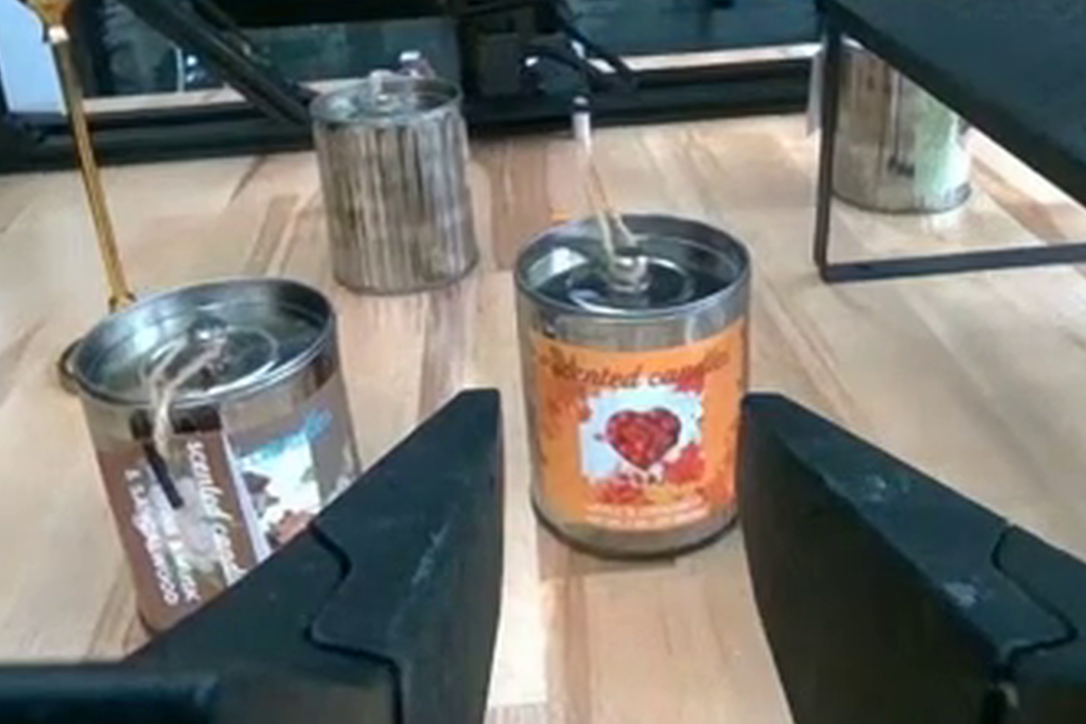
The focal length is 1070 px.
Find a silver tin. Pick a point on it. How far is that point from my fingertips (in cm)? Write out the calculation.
Where the fingertips would meet: at (639, 436), depth ≈ 10.9 cm
Silver tin: at (222, 482), depth ≈ 28.8 cm
Ahead = object depth - fingertip depth = 28.8 - 10.9 = 17.9 cm
Right of the fingertips ≈ -9.5 cm
Down from the fingertips ≈ 4.3 cm
Straight-line distance = sqrt(ahead^2 + right^2 + down^2) = sqrt(17.9^2 + (-9.5)^2 + 4.3^2) = 20.7 cm
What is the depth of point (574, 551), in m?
0.36
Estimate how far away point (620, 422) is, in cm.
32.8
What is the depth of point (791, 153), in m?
0.69
